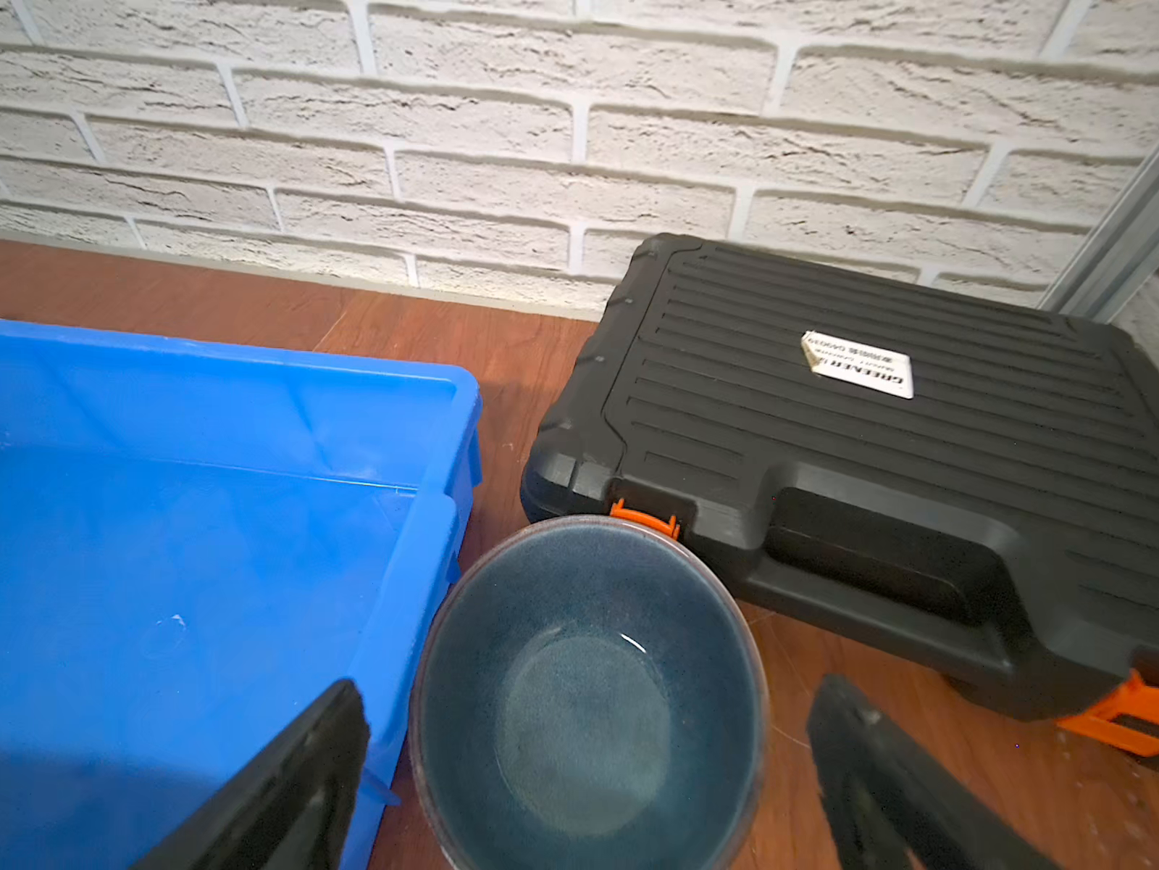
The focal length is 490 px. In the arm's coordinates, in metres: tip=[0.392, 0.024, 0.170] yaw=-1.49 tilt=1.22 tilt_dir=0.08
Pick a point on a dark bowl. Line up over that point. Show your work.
Dark bowl: pixel (579, 739)
Going straight down, the gripper lands at: (577, 820)
Offset right in the image: about 0.001 m
Offset up in the image: about 0.029 m
Image right, in the arm's axes = (cos(yaw), sin(yaw)) = (cos(-1.49), sin(-1.49)) = (0.081, -0.997)
Image up, in the arm's axes = (-sin(yaw), cos(yaw)) = (0.997, 0.081)
Move = offset right * image right + offset up * image up = 0.001 * (0.081, -0.997) + 0.029 * (0.997, 0.081) = (0.029, 0.001) m
Goal = tip + move = (0.392, 0.024) + (0.029, 0.001) = (0.421, 0.025) m
Length of the move = sqrt(0.029^2 + 0.001^2) = 0.029 m
Lined up before the move (within 0.02 m)? 0.029 >= 0.02, so no
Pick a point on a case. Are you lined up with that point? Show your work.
Case: pixel (898, 468)
Going straight down, the gripper lands at: (577, 820)
Offset right in the image: about 0.168 m
Offset up in the image: about 0.130 m
Image right, in the arm's axes = (cos(yaw), sin(yaw)) = (cos(-1.49), sin(-1.49)) = (0.081, -0.997)
Image up, in the arm's axes = (-sin(yaw), cos(yaw)) = (0.997, 0.081)
Move = offset right * image right + offset up * image up = 0.168 * (0.081, -0.997) + 0.130 * (0.997, 0.081) = (0.143, -0.157) m
Goal = tip + move = (0.392, 0.024) + (0.143, -0.157) = (0.535, -0.133) m
Length of the move = sqrt(0.143^2 + (-0.157)^2) = 0.212 m
Lined up (within 0.02 m)? 0.212 >= 0.02, so no
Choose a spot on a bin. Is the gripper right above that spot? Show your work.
Bin: pixel (460, 423)
Going straight down, the gripper lands at: (577, 820)
Offset right in the image: about -0.058 m
Offset up in the image: about 0.137 m
Image right, in the arm's axes = (cos(yaw), sin(yaw)) = (cos(-1.49), sin(-1.49)) = (0.081, -0.997)
Image up, in the arm's axes = (-sin(yaw), cos(yaw)) = (0.997, 0.081)
Move = offset right * image right + offset up * image up = -0.058 * (0.081, -0.997) + 0.137 * (0.997, 0.081) = (0.132, 0.069) m
Goal = tip + move = (0.392, 0.024) + (0.132, 0.069) = (0.524, 0.093) m
Length of the move = sqrt(0.132^2 + 0.069^2) = 0.149 m
Lined up (within 0.02 m)? 0.149 >= 0.02, so no
